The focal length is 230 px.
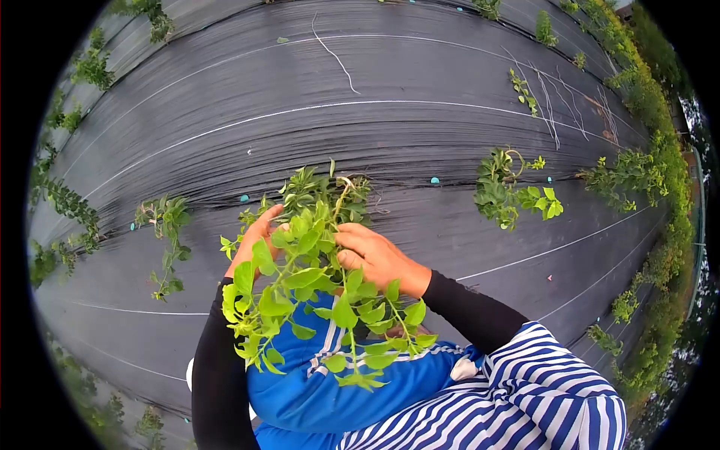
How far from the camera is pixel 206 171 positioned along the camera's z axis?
0.582 meters

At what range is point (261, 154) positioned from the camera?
595 millimetres

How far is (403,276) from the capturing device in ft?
1.012

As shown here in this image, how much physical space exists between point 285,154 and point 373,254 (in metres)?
0.464

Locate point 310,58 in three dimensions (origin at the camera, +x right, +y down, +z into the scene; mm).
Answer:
(-220, -577, 599)

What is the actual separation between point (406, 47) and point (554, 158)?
0.769 meters

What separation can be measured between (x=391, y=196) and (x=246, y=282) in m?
0.582

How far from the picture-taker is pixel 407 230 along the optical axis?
0.700 metres

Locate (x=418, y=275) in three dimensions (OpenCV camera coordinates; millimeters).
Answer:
(61, 64, 313)

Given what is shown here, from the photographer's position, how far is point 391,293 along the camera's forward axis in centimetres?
29.0

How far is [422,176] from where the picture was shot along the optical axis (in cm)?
70.3

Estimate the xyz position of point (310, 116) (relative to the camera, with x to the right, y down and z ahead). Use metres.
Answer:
(-0.194, -0.340, 0.613)

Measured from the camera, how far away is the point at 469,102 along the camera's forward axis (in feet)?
2.353

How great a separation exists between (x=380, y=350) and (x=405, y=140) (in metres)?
0.614

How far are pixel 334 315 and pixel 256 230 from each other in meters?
0.204

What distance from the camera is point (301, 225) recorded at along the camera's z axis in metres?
0.255

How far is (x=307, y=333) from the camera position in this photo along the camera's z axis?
9.37 inches

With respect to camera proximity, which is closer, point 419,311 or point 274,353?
point 274,353

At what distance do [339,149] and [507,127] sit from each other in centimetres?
64.0
